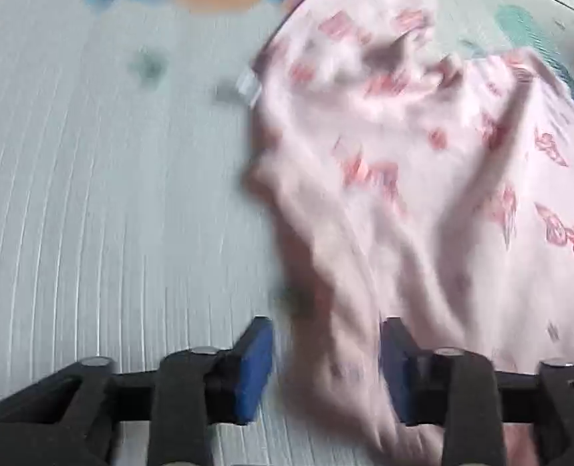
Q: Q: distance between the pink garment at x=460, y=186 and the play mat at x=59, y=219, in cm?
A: Around 23.0 cm, point to point.
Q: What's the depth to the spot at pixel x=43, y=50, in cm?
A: 24.3 cm.
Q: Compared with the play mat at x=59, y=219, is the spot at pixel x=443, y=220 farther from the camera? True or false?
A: True
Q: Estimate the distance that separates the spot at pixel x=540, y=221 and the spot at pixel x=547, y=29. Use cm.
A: Around 39.5 cm.
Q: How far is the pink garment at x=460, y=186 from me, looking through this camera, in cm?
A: Approximately 29.7 cm.
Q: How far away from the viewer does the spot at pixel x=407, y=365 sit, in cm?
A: 10.4 cm, roughly.
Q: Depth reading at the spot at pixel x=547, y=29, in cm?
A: It's 55.3 cm away.
